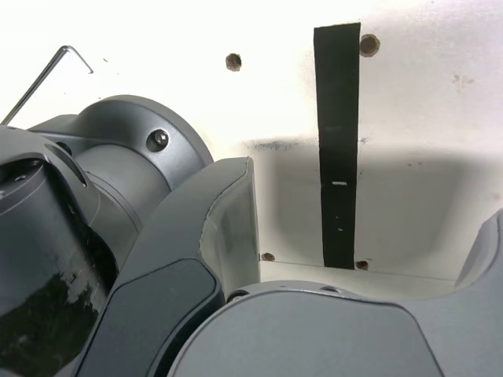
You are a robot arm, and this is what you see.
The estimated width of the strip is 2 cm.
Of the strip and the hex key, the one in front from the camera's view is the strip.
